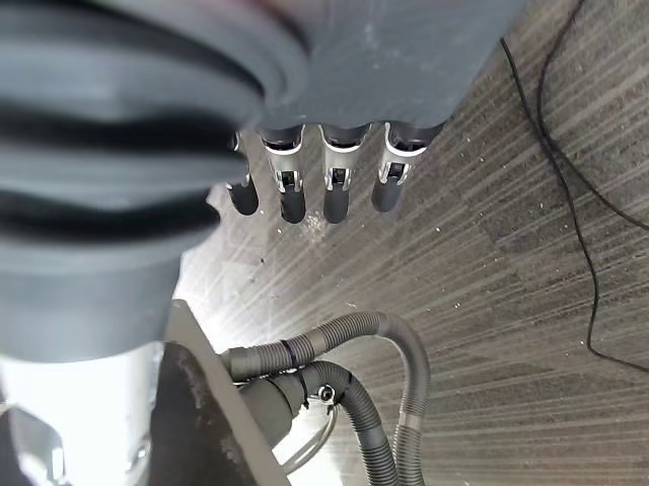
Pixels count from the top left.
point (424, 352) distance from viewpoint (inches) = 21.9
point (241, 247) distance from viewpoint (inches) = 51.2
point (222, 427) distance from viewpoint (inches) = 8.6
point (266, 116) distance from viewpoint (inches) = 2.9
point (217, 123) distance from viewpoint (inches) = 2.1
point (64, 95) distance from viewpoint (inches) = 1.5
